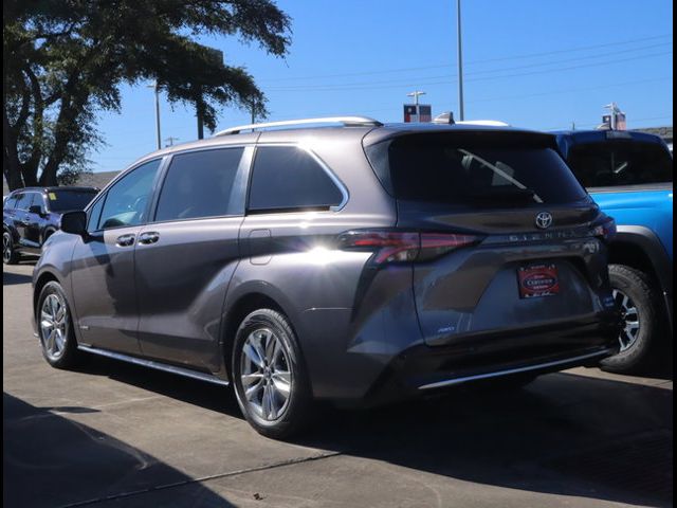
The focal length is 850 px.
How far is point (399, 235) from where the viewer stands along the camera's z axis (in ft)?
14.4

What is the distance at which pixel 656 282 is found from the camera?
6.31 meters

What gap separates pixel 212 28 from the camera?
34.4 m

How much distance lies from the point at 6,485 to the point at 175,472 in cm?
86

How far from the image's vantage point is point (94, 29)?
102 ft

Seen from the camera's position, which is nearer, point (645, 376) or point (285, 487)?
point (285, 487)

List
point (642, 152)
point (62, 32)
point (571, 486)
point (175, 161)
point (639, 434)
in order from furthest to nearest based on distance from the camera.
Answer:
1. point (62, 32)
2. point (642, 152)
3. point (175, 161)
4. point (639, 434)
5. point (571, 486)

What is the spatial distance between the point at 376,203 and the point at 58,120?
105ft

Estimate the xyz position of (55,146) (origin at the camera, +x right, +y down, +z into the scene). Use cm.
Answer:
(-1120, -425, 3362)

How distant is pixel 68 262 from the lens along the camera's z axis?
22.8 ft

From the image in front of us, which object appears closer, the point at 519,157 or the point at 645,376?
the point at 519,157

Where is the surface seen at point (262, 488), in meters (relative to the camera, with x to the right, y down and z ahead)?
(-0.38, 1.18, 4.29)

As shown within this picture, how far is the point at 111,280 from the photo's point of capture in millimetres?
6367

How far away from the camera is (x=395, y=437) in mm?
5141

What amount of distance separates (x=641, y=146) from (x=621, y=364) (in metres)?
2.09

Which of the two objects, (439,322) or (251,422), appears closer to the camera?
(439,322)

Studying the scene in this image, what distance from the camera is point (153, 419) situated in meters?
5.61

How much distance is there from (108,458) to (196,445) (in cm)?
51

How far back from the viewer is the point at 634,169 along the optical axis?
738 cm

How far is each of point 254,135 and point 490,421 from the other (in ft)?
7.83

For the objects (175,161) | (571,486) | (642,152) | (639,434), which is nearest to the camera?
(571,486)

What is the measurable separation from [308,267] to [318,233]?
0.20 meters

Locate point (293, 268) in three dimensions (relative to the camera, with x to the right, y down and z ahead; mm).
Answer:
(-251, 80, 4754)
